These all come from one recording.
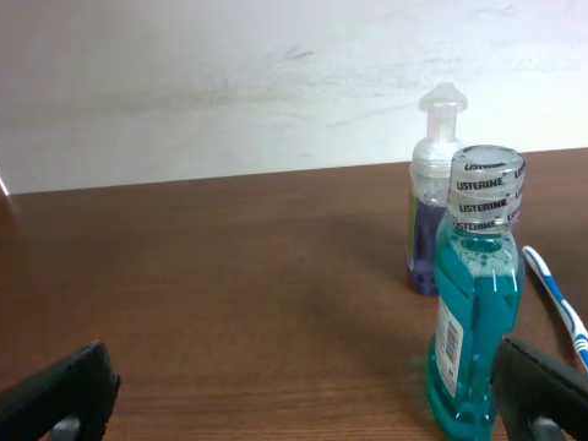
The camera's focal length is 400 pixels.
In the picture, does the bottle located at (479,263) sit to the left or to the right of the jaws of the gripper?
Right.

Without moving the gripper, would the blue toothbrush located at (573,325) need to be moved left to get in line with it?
Yes.

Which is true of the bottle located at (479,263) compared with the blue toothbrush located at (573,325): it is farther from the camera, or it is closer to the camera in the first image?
Closer.

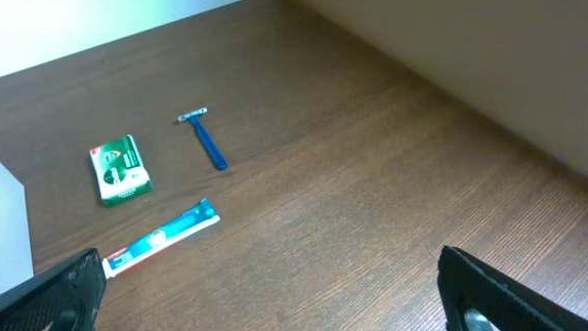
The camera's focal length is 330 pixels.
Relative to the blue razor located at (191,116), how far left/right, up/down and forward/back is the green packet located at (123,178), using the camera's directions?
Left by 61 mm, down by 83 mm and back by 98 mm.

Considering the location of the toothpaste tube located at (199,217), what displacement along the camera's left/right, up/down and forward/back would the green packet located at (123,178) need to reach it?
Right by 97 mm, down by 44 mm and back by 18 mm.

